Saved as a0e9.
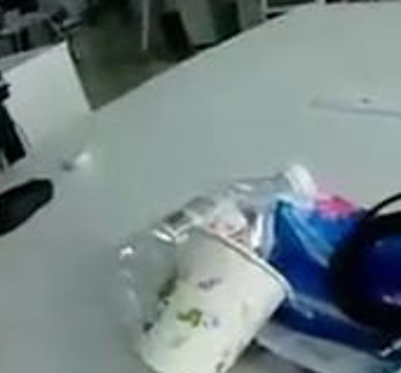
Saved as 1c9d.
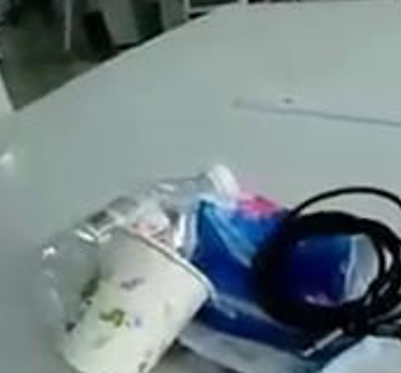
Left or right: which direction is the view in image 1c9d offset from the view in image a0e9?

right

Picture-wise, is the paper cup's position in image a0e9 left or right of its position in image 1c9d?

right

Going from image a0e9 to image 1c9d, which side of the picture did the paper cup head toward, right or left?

left

